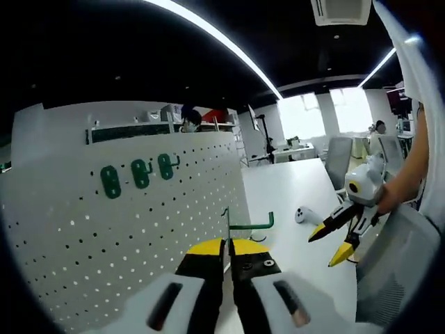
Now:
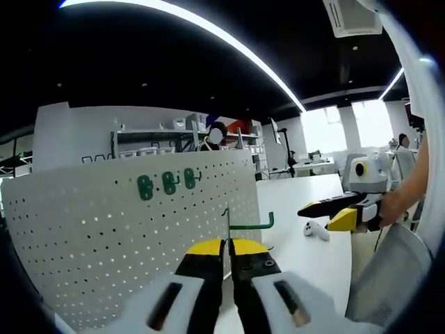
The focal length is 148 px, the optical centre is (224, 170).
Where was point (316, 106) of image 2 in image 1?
[293, 93]
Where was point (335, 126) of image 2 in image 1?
[313, 113]
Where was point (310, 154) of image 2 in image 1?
[288, 140]
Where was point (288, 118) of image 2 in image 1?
[264, 106]
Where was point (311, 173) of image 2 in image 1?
[291, 159]
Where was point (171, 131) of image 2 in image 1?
[146, 123]
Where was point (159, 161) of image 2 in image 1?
[128, 147]
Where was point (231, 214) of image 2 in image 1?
[217, 206]
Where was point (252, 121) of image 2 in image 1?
[228, 110]
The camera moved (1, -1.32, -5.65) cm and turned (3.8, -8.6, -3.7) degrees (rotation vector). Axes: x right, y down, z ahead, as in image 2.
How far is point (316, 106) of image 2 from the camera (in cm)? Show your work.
Same point in image 1: (293, 93)
Lens distortion: too large to triangulate
Estimated depth ≈ 447.9 cm
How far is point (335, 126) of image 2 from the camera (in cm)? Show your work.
Same point in image 1: (313, 113)
Lens distortion: too large to triangulate
Estimated depth ≈ 421.4 cm
